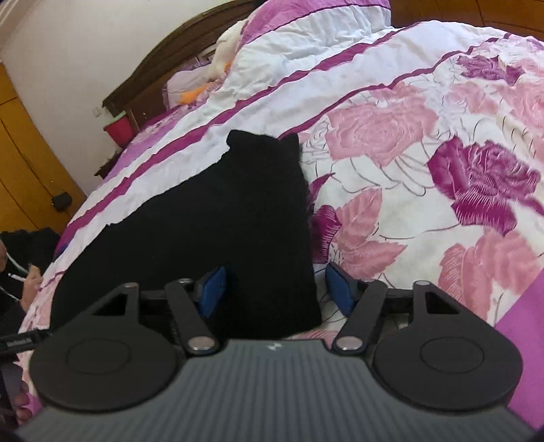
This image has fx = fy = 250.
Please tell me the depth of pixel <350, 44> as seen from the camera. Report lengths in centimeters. 66.1 centimeters
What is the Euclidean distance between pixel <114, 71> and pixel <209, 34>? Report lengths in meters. 0.945 meters
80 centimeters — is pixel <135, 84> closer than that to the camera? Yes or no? no
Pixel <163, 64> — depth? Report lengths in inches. 67.7 inches
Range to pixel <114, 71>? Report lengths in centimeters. 169.6 centimeters
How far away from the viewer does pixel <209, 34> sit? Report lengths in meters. 1.667 meters
